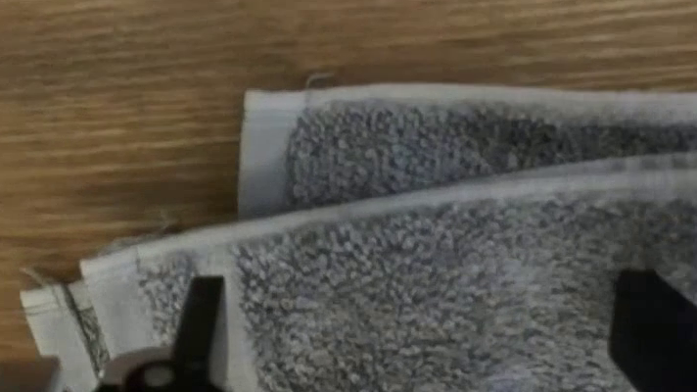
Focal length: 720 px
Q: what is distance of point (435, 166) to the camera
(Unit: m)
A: 0.186 m
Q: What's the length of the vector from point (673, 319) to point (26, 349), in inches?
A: 6.7 in
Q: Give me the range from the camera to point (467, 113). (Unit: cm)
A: 18.3 cm
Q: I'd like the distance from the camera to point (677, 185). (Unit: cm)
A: 18.3 cm
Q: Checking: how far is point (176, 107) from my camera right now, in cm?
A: 18.6 cm
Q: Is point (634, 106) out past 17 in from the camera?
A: No
